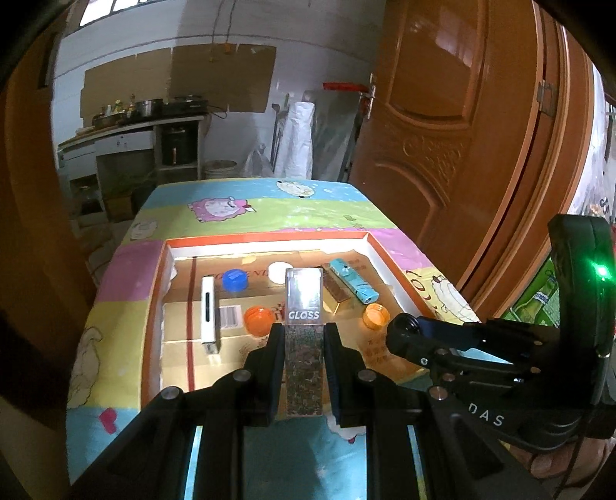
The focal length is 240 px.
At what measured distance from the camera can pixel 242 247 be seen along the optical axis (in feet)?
1.017

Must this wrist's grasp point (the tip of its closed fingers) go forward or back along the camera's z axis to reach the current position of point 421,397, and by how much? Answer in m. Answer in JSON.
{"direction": "back", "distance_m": 0.065}

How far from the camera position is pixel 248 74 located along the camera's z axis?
1428 mm

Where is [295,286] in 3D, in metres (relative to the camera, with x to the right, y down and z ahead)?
(-0.005, 0.009, 0.123)

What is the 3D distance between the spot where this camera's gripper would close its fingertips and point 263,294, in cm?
14.2

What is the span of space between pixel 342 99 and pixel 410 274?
6.122 ft

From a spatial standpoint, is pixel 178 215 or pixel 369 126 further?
pixel 369 126

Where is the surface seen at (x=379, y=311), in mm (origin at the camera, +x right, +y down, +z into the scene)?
(85, 49, 261)

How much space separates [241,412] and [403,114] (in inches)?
39.25

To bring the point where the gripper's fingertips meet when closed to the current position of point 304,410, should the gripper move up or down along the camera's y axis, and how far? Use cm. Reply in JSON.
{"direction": "down", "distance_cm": 3.4}

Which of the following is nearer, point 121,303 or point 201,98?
point 121,303

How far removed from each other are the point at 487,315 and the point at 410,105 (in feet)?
2.517

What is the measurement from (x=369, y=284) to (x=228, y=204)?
0.311 meters

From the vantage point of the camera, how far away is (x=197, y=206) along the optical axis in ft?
1.372

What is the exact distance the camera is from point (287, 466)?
0.135 m

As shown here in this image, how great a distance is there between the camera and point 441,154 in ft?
1.930

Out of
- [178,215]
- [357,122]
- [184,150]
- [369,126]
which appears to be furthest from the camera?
[184,150]

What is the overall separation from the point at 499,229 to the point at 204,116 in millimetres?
1630

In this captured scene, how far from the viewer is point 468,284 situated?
589mm

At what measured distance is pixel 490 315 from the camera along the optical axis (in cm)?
51.2

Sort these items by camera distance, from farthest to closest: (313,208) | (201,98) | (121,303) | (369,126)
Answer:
(201,98) > (369,126) > (313,208) > (121,303)

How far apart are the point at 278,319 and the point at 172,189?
0.446 metres

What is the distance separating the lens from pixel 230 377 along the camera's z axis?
75mm

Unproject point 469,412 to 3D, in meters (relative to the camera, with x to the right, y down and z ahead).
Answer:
(0.053, 0.046, 0.052)

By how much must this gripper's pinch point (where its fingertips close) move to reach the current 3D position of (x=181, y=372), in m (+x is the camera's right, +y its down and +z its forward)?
(-0.111, 0.058, 0.046)

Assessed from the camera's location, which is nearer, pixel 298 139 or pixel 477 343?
pixel 477 343

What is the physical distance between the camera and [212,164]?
1.701 metres
